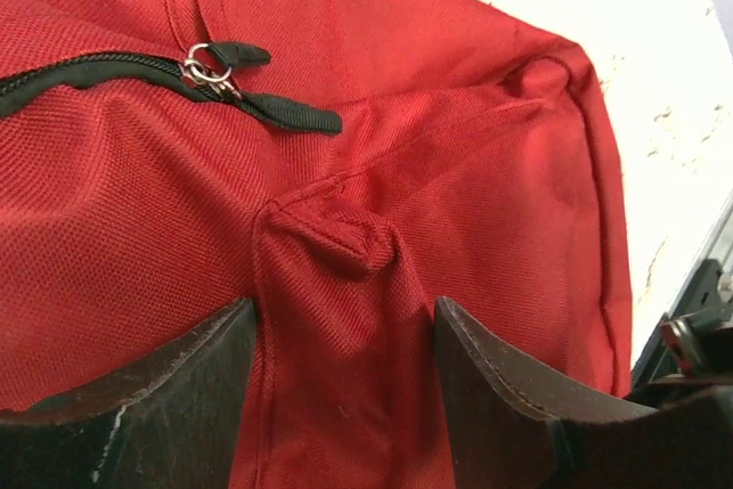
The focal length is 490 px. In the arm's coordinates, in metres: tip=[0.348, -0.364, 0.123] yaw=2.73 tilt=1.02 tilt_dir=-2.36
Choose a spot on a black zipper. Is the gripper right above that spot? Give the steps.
Black zipper: pixel (39, 80)
Going straight down, the gripper lands at: (343, 308)
Offset right in the picture: about -0.079 m
Offset up in the picture: about 0.059 m
Picture right, in the arm's axes = (cos(yaw), sin(yaw)) = (cos(2.73), sin(2.73)) = (-0.916, 0.400)
Picture up, in the arm's axes = (-sin(yaw), cos(yaw)) = (-0.400, -0.916)
Move = offset right * picture right + offset up * picture up = -0.079 * (-0.916, 0.400) + 0.059 * (-0.400, -0.916) = (0.049, -0.086) m
Target = tip + move = (0.348, -0.364) + (0.049, -0.086) = (0.397, -0.450) m
Length of the move = sqrt(0.049^2 + (-0.086)^2) = 0.099 m
Lined up (within 0.02 m)? 0.099 >= 0.02, so no
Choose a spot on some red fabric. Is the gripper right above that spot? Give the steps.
Red fabric: pixel (335, 262)
Going straight down, the gripper lands at: (343, 308)
Offset right in the picture: about -0.004 m
Offset up in the picture: about 0.014 m
Picture right, in the arm's axes = (cos(yaw), sin(yaw)) = (cos(2.73), sin(2.73)) = (-0.916, 0.400)
Picture up, in the arm's axes = (-sin(yaw), cos(yaw)) = (-0.400, -0.916)
Move = offset right * picture right + offset up * picture up = -0.004 * (-0.916, 0.400) + 0.014 * (-0.400, -0.916) = (-0.002, -0.014) m
Target = tip + move = (0.348, -0.364) + (-0.002, -0.014) = (0.346, -0.378) m
Length of the move = sqrt((-0.002)^2 + (-0.014)^2) = 0.014 m
Lined up (within 0.02 m)? 0.014 < 0.02, so yes
